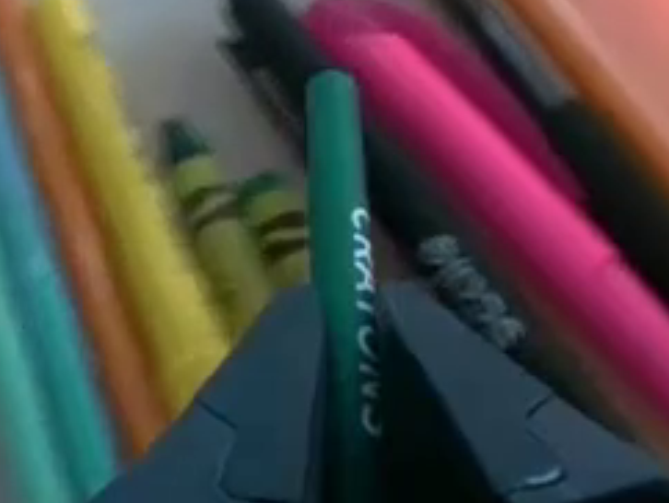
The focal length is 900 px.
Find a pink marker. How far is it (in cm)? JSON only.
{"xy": [559, 258], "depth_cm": 13.1}
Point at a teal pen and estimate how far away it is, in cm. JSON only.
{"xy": [37, 471], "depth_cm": 11.6}
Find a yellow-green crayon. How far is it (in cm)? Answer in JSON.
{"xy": [228, 252], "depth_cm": 13.5}
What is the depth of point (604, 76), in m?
0.15
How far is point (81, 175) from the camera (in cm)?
14.2
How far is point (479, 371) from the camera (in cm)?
7.9
